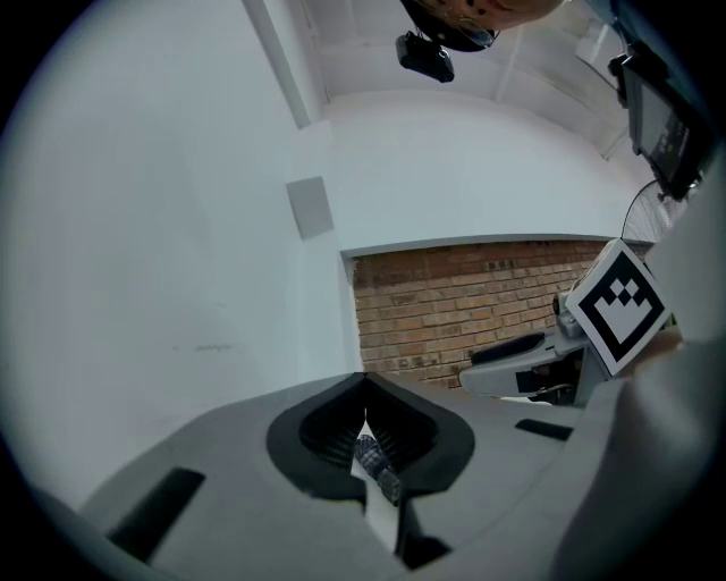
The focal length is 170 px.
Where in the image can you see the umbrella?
[376, 468]

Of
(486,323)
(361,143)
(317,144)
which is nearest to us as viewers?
(317,144)

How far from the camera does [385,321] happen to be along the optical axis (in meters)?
0.78

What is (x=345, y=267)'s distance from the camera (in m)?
0.78

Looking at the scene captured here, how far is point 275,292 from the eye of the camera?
0.46 m

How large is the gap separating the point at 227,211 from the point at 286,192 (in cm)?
35.1

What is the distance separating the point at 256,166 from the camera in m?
0.39

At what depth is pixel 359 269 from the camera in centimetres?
85.5

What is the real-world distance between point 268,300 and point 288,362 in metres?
0.20

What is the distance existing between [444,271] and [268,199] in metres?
0.80

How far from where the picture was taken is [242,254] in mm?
342

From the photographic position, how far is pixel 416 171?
2.496 feet

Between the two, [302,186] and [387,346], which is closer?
[302,186]

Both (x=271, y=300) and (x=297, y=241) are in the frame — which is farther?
(x=297, y=241)

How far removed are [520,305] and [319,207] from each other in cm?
107.2

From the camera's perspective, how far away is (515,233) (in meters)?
0.64

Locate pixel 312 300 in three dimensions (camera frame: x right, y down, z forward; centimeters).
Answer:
(-18.4, 4.2, 62.6)

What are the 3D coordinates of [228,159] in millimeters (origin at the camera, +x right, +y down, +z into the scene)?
(-309, -302, 279)
